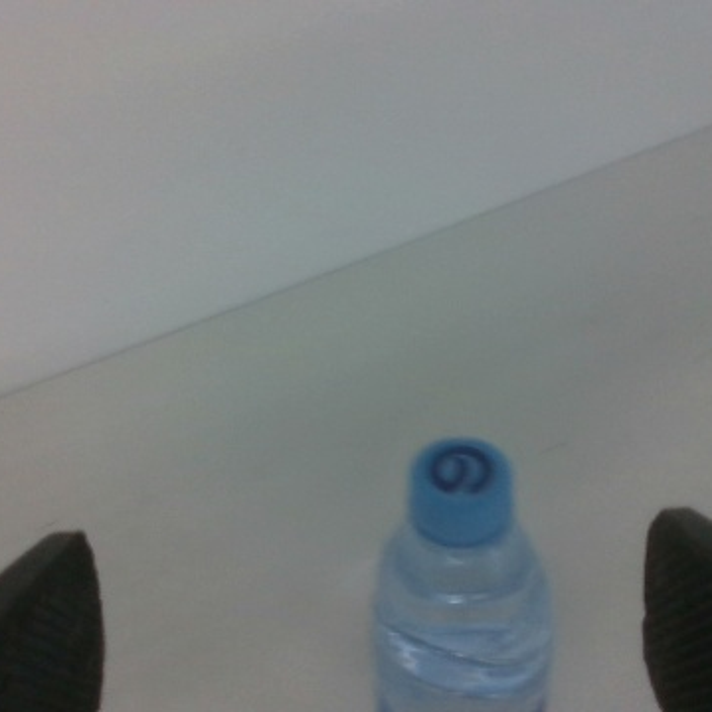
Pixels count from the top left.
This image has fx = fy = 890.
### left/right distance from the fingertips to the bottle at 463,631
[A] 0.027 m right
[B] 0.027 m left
A

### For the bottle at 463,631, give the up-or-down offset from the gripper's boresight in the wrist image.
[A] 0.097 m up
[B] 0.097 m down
B

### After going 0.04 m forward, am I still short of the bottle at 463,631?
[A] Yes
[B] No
A

